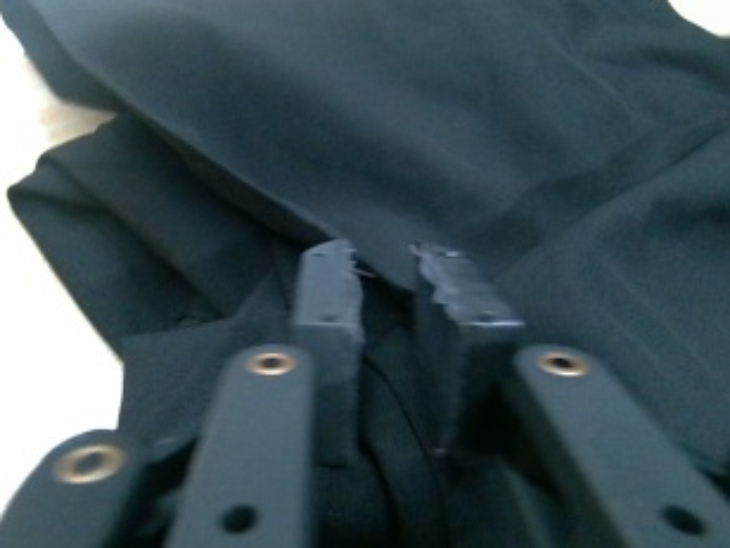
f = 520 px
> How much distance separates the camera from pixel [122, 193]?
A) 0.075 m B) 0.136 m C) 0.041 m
B) 0.136 m
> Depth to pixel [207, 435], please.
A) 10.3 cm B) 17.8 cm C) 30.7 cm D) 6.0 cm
D) 6.0 cm
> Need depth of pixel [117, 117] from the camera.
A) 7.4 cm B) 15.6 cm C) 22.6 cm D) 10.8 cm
B) 15.6 cm
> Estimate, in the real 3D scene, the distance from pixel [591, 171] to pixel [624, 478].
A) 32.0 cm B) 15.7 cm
B) 15.7 cm
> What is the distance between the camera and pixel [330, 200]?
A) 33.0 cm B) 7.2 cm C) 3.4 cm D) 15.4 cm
D) 15.4 cm
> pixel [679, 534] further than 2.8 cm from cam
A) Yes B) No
A) Yes
